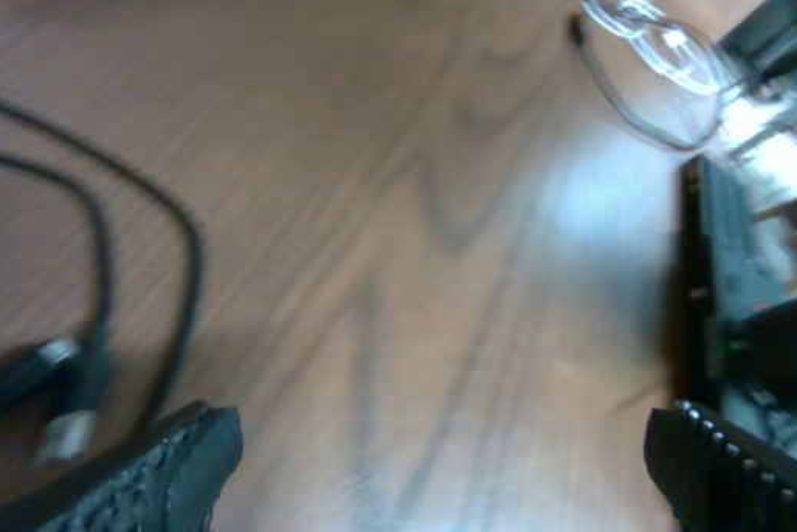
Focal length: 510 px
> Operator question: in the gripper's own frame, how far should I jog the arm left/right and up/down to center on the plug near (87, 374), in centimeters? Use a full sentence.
The gripper should go 11.7 cm to the left and 3.5 cm down.
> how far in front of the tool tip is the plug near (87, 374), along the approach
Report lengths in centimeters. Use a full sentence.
Projected onto the approach axis, the distance from the fingertips to the plug near (87, 374) comes to 5.8 cm.
